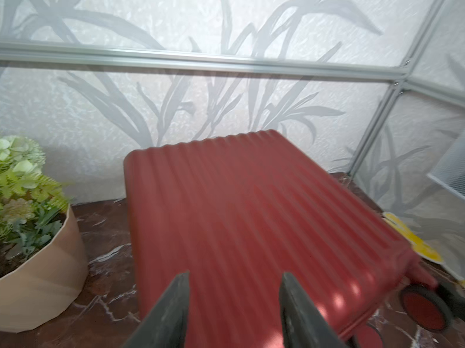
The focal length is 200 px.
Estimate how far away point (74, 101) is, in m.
0.46
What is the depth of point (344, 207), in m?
0.34
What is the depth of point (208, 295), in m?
0.22
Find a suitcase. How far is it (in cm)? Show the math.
Location: (239, 213)
Endpoints: (133, 255), (389, 226)
Size in pixels = √((389 − 133)² + (255 − 226)²) = 258 px
True size ≈ 38.6 cm
Distance from the camera = focal length × true size / size in pixels = 200 × 38.6 / 258 = 29.9 cm
